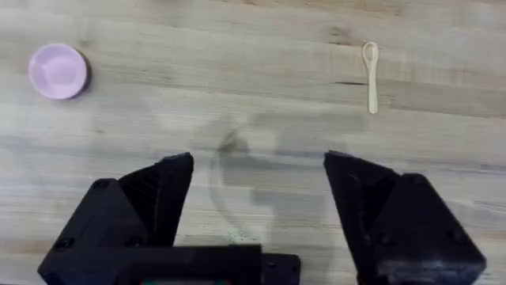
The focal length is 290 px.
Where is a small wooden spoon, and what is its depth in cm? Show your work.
Pixel: (370, 75)
Edges: (370, 41), (370, 112)
Span in pixels = 112 - 41 = 71 px
Actual span: about 11.1 cm
Distance from the camera = focal length * actual span / span in pixels = 290 * 11.1 / 71 = 45.3 cm
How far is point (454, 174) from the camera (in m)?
0.471
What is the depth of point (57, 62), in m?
0.416
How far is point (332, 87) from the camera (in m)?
0.451
